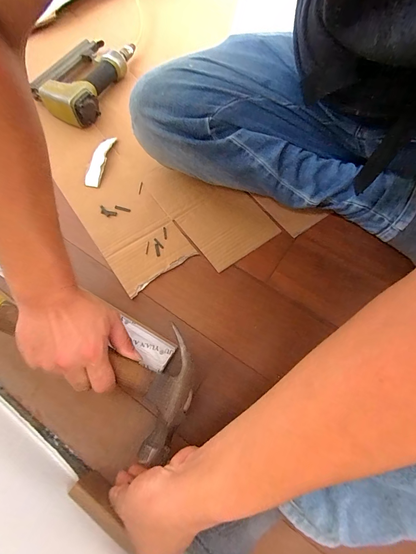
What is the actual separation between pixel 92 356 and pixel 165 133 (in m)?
0.33

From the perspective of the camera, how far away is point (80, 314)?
30.4 cm

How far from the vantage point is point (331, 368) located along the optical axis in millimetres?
182

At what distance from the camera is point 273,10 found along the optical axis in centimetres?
89.6

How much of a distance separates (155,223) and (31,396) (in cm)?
31.3

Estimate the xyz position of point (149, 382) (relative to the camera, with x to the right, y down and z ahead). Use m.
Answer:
(-0.068, 0.122, 0.320)

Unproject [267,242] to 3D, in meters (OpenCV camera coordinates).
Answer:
(0.100, -0.058, 0.469)

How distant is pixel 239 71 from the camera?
1.313 feet

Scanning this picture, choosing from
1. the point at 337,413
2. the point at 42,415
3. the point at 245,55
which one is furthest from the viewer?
the point at 245,55

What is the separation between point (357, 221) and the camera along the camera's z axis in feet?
1.51

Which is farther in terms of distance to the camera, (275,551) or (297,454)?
(275,551)

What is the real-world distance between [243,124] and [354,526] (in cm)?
46.6

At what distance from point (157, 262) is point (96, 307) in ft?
0.50

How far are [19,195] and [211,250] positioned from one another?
0.28m

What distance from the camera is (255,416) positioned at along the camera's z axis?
0.21 metres

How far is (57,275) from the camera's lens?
0.29 m

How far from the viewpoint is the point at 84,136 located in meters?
0.60

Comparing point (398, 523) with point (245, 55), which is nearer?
point (398, 523)

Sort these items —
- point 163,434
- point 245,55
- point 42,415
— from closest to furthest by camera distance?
point 163,434 < point 42,415 < point 245,55

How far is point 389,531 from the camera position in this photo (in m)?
0.22

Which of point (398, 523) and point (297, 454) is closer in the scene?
point (297, 454)

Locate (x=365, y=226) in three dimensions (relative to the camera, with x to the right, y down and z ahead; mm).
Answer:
(256, -82, 452)

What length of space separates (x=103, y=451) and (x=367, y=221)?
504mm
